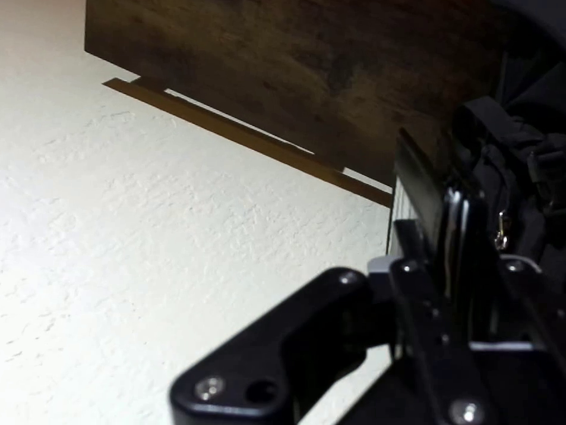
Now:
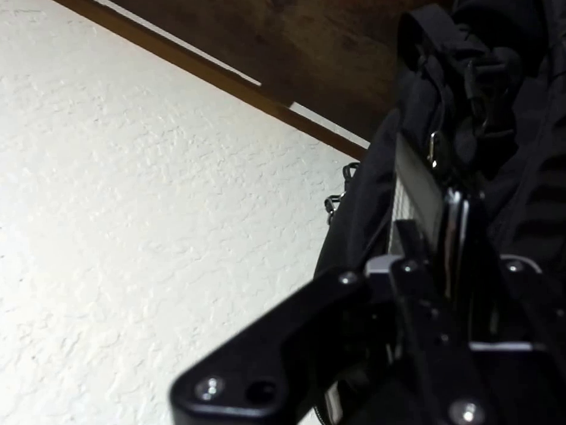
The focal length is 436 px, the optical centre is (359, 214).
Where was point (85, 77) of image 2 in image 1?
[175, 168]
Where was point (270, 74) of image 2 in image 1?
[327, 147]
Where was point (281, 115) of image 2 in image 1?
[338, 181]
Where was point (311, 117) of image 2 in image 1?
[363, 179]
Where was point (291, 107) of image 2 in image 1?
[344, 171]
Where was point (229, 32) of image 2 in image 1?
[290, 115]
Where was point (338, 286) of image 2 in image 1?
on the gripper
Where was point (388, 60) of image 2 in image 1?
[434, 129]
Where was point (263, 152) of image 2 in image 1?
[328, 219]
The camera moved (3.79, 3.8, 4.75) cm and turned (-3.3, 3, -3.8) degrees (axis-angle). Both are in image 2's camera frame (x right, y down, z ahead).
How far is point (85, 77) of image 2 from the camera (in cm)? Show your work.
In image 1: (175, 168)
Lens distortion: small
Without the rotation = (175, 168) rotated by (3.3, -3, 3.8) degrees = (150, 128)
Shift in x = 150 - 85 = 65 px
Pixels from centre = 150 - 359 = -209 px
Depth = (focal length * move right - pixels from centre * move ahead) / shift = (436 * 3.79 - (-209) * 4.75) / 65 = (1652.44 - (-992.75)) / 65 = 2645.19 / 65 = 40.7 cm
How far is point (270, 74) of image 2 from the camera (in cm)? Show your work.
In image 1: (327, 147)
Lens distortion: small
Without the rotation = (327, 147) rotated by (3.3, -3, 3.8) degrees = (309, 118)
Shift in y = 118 - 74 = 44 px
Pixels from centre = 118 - 214 = -96 px
Depth = (focal length * move down - pixels from centre * move ahead) / shift = (436 * 3.8 - (-96) * 4.75) / 44 = (1656.8 - (-456)) / 44 = 2112.8 / 44 = 48.0 cm
